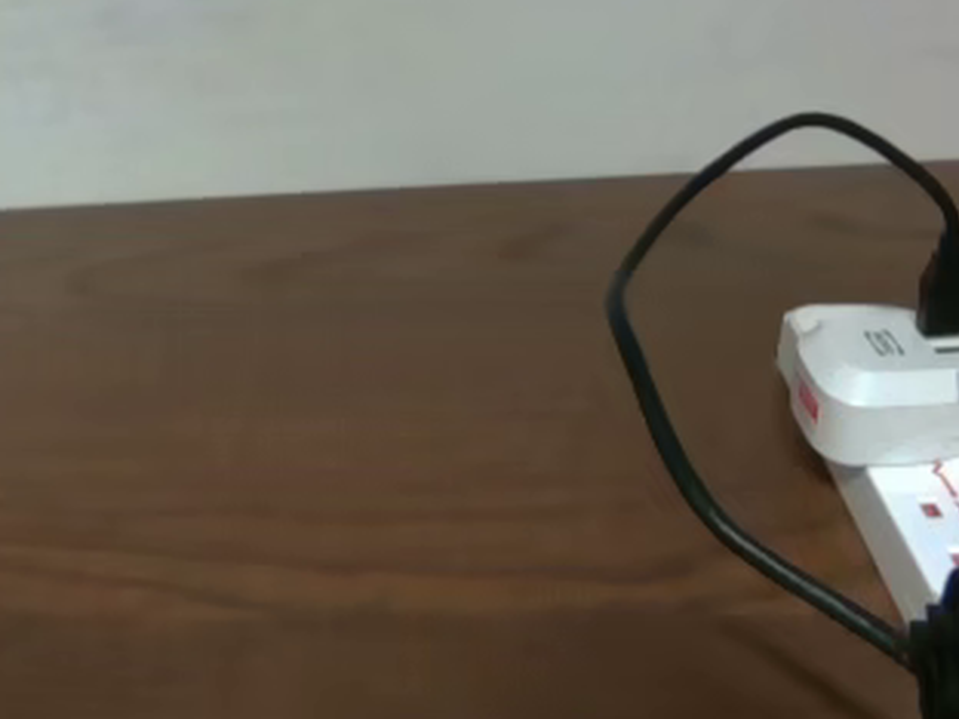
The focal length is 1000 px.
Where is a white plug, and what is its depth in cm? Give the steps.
Location: (902, 397)
Opposite edges: (905, 311), (905, 462)
Apparent size = 462 - 311 = 151 px
True size ~ 5.1 cm
Depth = focal length * true size / apparent size = 1000 * 5.1 / 151 = 33.8 cm
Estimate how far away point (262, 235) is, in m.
0.575
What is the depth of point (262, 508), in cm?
37.0
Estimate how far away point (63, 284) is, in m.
0.543
